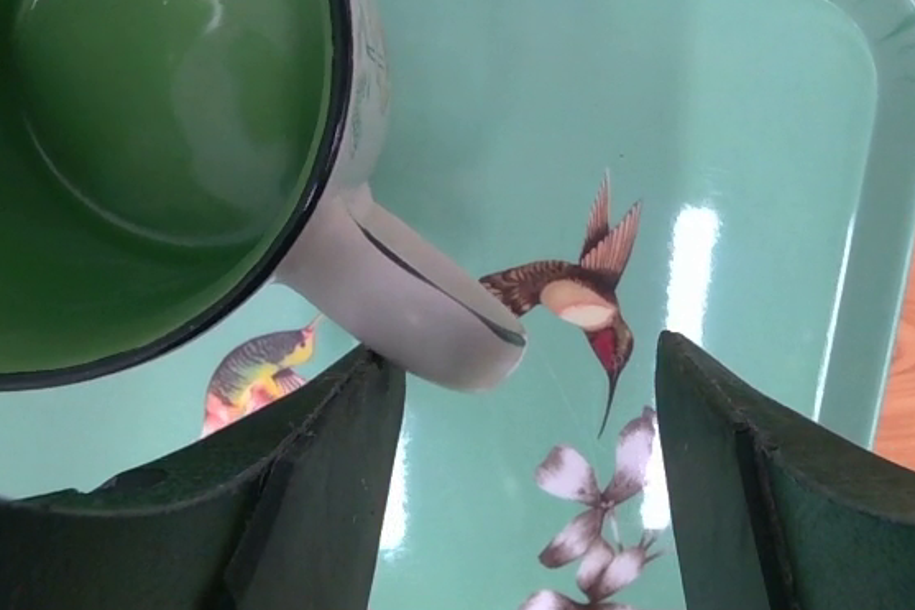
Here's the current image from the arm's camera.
Which side of the image centre has room free of the green tray @ (684, 51), right or left?
(1) left (2) right
(1)
Placing a thin print of this photo face up on a lightbox and looking down, which side would the green tray @ (684, 51) appear on: left or right?
(1) left (2) right
(2)
